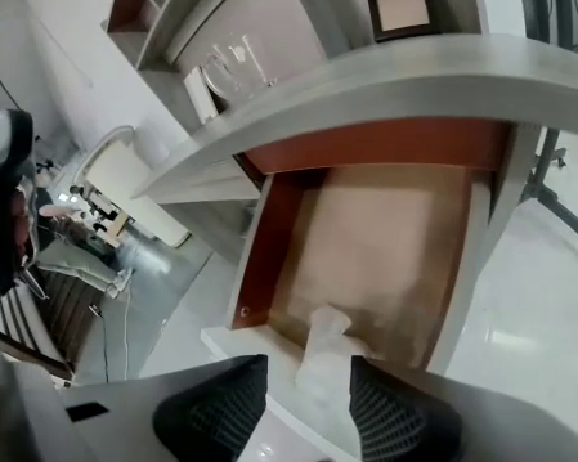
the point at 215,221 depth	835 millimeters
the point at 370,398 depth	59 millimeters
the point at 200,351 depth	592 millimeters
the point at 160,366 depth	634 millimeters
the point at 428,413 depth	32 millimeters
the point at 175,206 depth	705 millimeters
